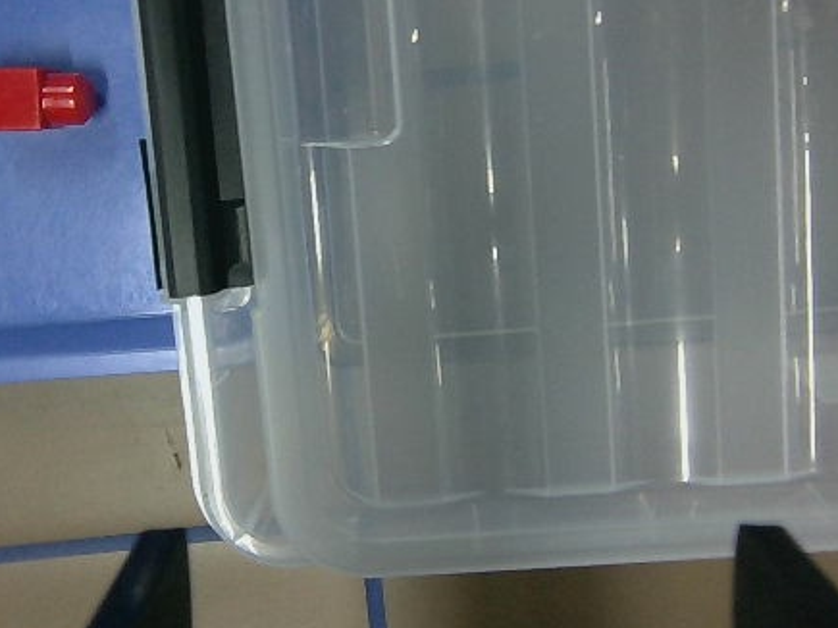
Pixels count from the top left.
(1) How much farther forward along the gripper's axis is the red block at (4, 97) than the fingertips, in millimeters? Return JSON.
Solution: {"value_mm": 295}
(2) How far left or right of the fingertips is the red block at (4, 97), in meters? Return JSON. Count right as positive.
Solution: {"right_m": -0.209}
